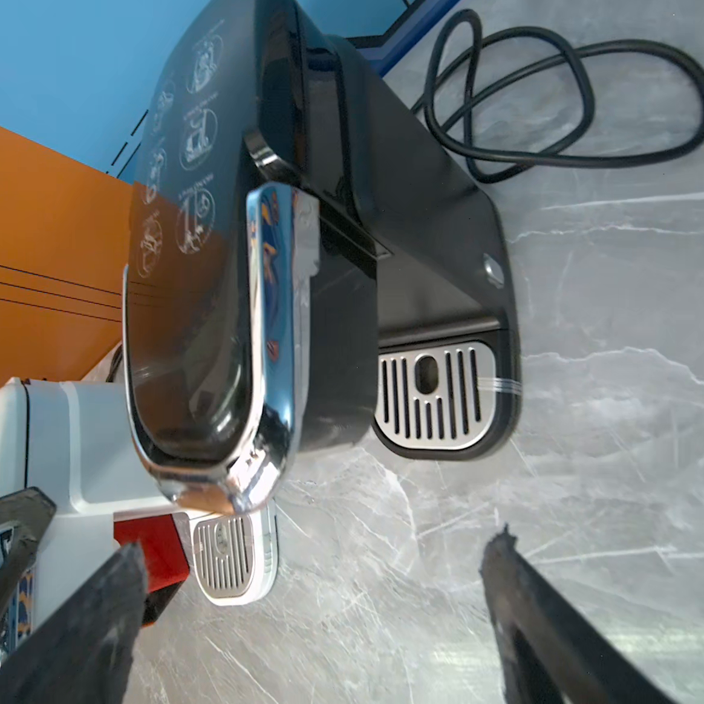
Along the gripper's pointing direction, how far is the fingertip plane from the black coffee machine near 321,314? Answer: 7.8 centimetres
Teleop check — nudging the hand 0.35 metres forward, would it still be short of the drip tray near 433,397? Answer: no
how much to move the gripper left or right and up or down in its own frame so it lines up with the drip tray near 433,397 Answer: right: 8.9 centimetres; down: 9.2 centimetres
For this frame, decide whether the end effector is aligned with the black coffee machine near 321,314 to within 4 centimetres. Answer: yes
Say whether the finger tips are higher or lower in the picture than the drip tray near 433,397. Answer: lower
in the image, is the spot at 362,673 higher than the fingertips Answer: no
